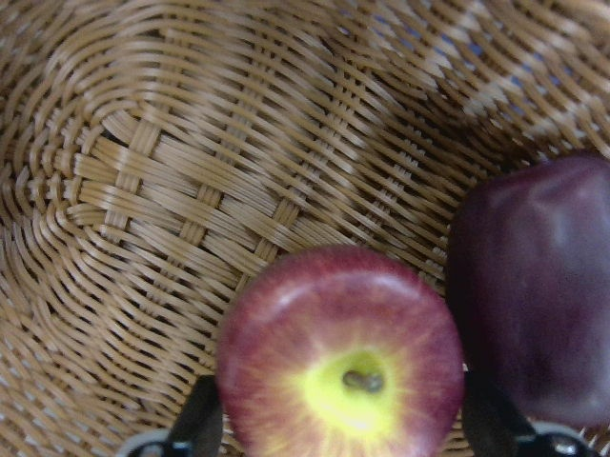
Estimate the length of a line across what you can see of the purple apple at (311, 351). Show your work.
True size ≈ 7.2 cm
Edges: (218, 351), (460, 351)
Size in the image = 460 - 218 = 242 px
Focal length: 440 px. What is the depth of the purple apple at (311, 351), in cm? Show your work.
Depth = focal length × true size / size in the image = 440 × 7.2 / 242 = 13.1 cm
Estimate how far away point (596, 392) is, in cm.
12.6
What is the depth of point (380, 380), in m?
0.129
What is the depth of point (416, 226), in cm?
18.7
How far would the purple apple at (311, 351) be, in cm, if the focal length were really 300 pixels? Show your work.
Depth = focal length × true size / size in the image = 300 × 7.2 / 242 = 8.9 cm
